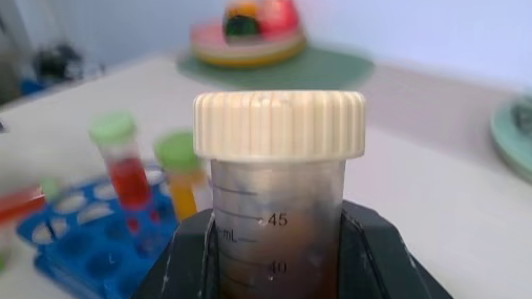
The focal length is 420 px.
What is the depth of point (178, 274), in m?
0.070
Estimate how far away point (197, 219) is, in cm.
8.8
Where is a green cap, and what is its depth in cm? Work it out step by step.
Location: (115, 128)
Edge pixels: (89, 130), (135, 126)
Size in pixels = sqrt((135 - 89)^2 + (130 - 126)^2) = 46 px
Physical size ≈ 3.3 cm
Distance = focal length * physical size / size in pixels = 420 * 3.3 / 46 = 30.1 cm
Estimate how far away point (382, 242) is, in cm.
7.5
